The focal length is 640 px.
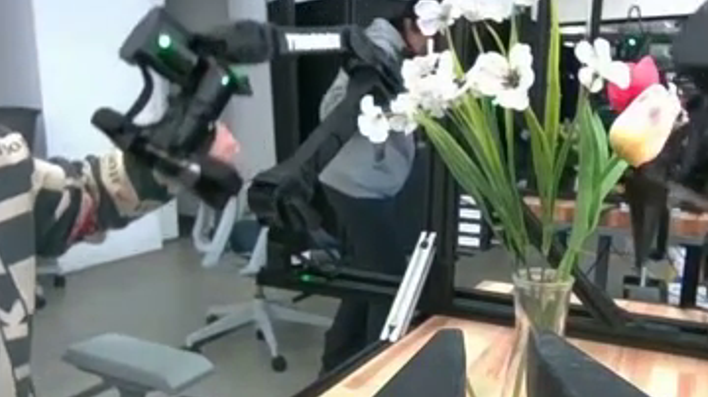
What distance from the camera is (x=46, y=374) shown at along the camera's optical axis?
2.675 metres

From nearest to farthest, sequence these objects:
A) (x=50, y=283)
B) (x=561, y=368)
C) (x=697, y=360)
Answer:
(x=561, y=368) → (x=697, y=360) → (x=50, y=283)

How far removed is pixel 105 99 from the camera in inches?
162.68

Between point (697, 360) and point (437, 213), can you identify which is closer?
point (697, 360)

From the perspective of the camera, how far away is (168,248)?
4.761 meters

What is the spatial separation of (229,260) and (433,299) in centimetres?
206.6

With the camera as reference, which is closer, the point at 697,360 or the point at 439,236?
the point at 697,360

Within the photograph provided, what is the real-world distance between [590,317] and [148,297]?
3.235 meters

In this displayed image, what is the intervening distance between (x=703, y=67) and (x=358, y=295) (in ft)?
1.706

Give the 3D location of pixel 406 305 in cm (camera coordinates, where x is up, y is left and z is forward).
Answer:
(-12.6, -6.2, 74.2)

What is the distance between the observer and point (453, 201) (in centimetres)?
78.7

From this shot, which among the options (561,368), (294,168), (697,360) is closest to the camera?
(561,368)

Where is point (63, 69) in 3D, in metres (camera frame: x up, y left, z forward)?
(0.710, 1.602, 3.920)

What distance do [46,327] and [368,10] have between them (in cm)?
234.8

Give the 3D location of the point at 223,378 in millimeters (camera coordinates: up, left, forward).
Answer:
(-711, 507, 2565)

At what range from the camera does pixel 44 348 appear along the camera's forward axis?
115.57 inches

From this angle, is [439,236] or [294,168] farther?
[294,168]

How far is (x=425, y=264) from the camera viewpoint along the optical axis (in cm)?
77.4

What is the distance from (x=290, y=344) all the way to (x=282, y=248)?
2.061 meters

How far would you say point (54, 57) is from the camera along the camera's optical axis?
3867mm

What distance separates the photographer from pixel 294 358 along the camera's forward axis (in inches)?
107.90

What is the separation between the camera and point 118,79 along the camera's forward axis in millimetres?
4211

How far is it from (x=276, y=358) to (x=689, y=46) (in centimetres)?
242.6
